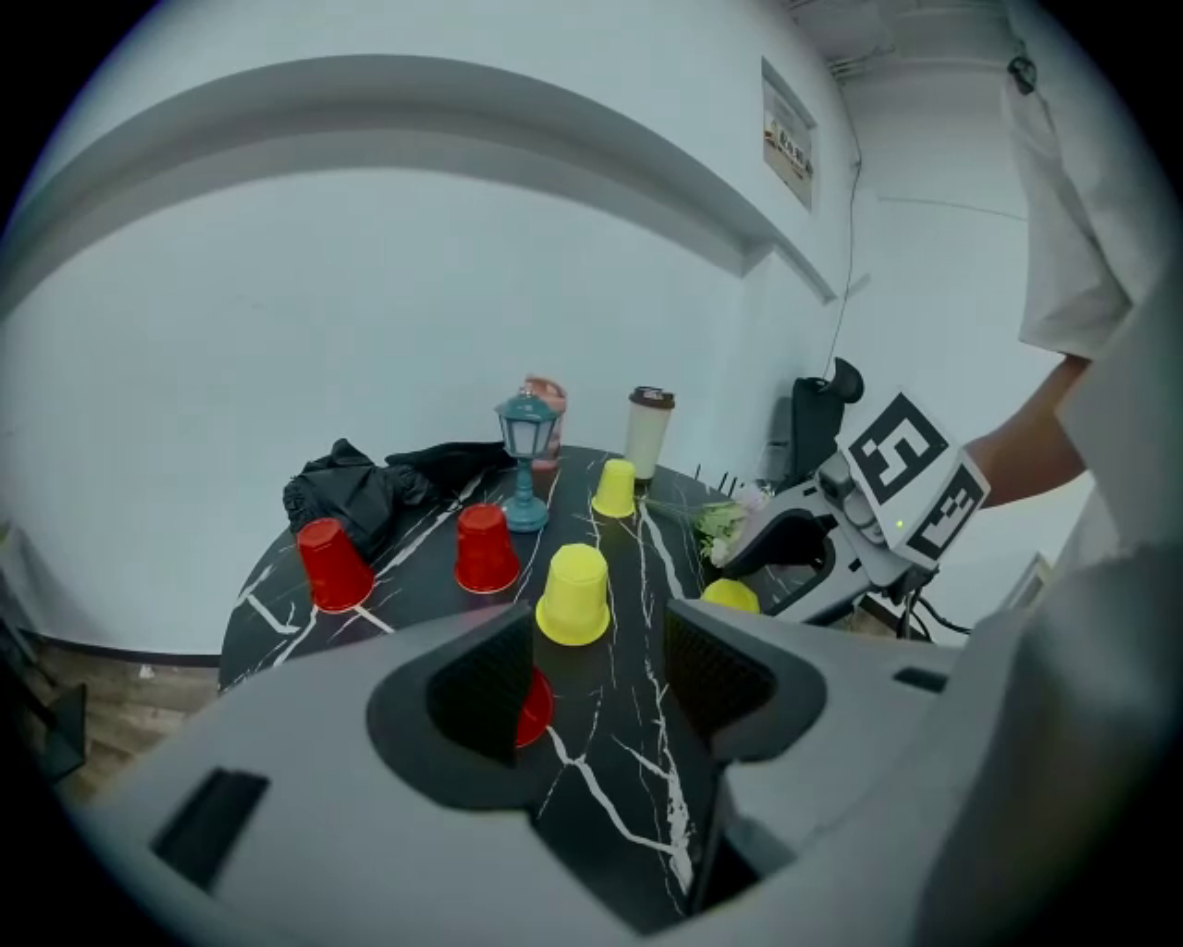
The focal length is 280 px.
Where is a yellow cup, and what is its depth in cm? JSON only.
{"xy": [573, 607], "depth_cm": 22.6}
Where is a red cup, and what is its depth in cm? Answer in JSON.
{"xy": [487, 563], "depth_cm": 27.0}
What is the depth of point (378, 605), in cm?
22.7
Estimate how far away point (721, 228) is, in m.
0.72
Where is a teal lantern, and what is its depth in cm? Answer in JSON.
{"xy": [527, 418], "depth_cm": 31.9}
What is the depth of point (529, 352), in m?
0.62
